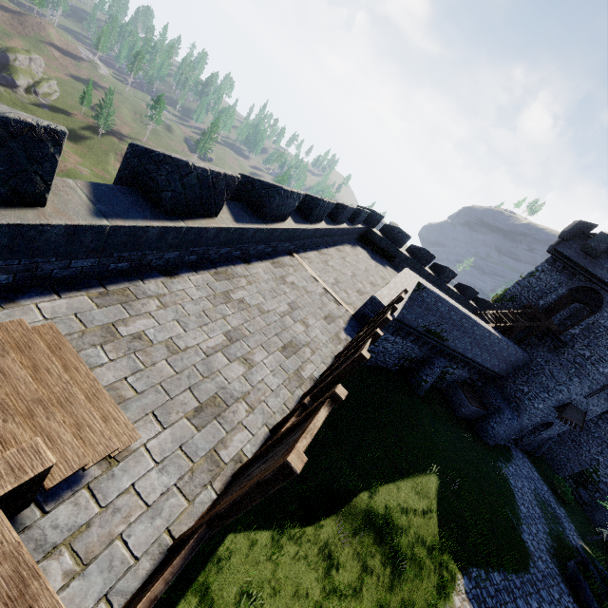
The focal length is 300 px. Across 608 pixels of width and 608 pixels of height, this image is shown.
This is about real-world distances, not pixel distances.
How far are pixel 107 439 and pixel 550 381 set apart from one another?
3014 centimetres

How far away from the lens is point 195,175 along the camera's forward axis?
4855 mm

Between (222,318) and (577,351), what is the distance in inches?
1126

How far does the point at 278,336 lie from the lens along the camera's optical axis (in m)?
6.58

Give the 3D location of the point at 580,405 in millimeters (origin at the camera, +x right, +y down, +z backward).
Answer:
(23200, 8476, -25469)

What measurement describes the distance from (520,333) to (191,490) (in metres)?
30.8

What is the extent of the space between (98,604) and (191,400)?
2078 mm

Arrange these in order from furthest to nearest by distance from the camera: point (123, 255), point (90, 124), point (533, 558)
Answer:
point (90, 124), point (533, 558), point (123, 255)

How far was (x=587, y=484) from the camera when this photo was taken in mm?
30031

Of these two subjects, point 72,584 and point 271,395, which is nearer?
point 72,584

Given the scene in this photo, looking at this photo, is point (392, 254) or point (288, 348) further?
point (392, 254)

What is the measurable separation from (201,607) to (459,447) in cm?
1858

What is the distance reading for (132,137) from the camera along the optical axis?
74.1 m

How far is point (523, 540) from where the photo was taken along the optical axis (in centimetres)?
1777

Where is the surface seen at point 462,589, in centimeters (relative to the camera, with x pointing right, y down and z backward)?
(635, 1146, -1220)

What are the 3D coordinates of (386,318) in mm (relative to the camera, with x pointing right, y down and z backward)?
(1517, 272, -5613)

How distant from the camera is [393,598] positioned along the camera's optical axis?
1118 centimetres

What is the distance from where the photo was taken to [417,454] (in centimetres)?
1778

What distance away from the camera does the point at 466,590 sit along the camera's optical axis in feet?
41.2

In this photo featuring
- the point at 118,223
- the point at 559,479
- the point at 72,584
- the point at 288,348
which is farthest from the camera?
the point at 559,479

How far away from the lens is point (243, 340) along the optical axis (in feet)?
19.0

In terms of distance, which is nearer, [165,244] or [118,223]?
[118,223]

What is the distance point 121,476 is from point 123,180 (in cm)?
459
